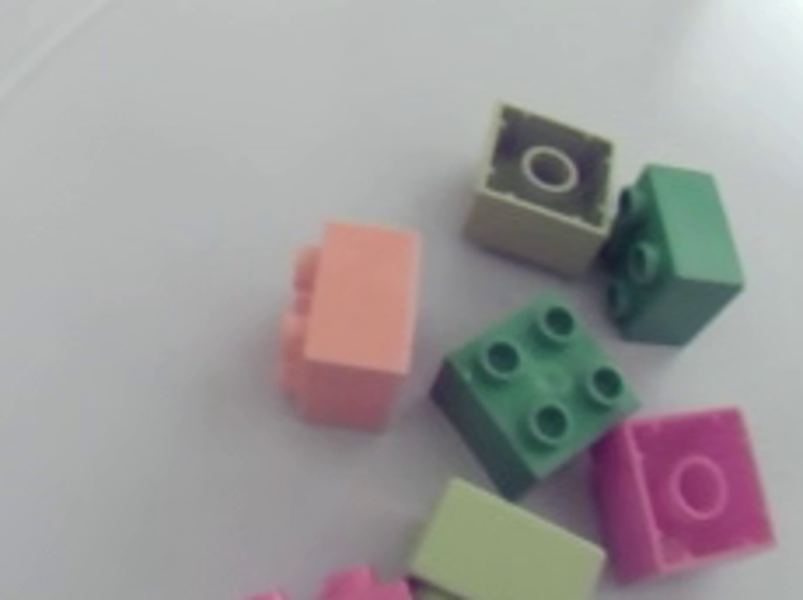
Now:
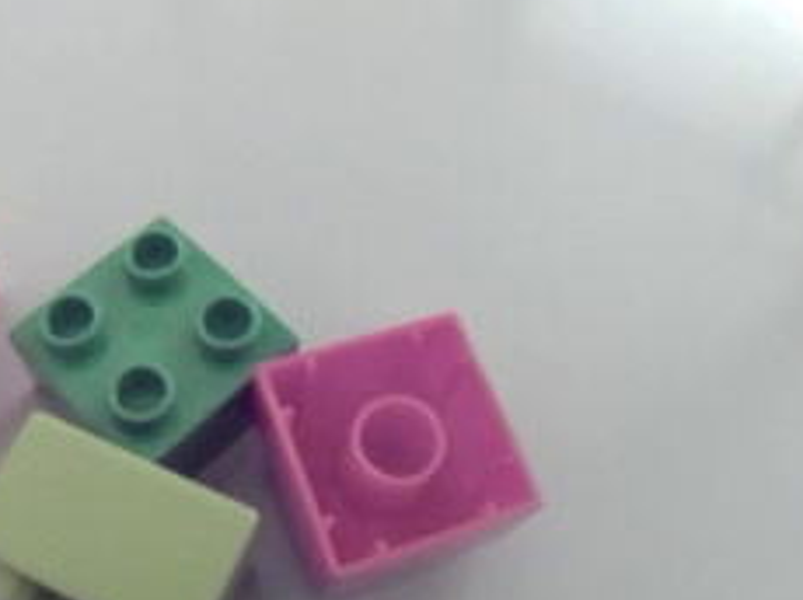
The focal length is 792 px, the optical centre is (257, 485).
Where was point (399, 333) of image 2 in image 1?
[707, 414]
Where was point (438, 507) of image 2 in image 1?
[716, 535]
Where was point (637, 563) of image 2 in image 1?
out of view
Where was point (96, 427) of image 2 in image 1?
[512, 441]
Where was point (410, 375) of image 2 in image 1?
[710, 444]
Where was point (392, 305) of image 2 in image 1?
[678, 383]
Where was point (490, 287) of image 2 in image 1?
[741, 382]
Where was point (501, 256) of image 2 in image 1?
[749, 360]
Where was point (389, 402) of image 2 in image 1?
[696, 461]
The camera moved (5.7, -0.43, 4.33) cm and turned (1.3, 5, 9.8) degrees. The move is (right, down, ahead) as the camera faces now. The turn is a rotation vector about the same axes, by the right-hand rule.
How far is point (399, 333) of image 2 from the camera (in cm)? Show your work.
Match in image 1: (707, 414)
Lens distortion: too large to triangulate
Estimated depth ≈ 10.9 cm
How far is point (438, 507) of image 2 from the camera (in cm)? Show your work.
Match in image 1: (716, 535)
Lens distortion: too large to triangulate
Estimated depth ≈ 10.8 cm
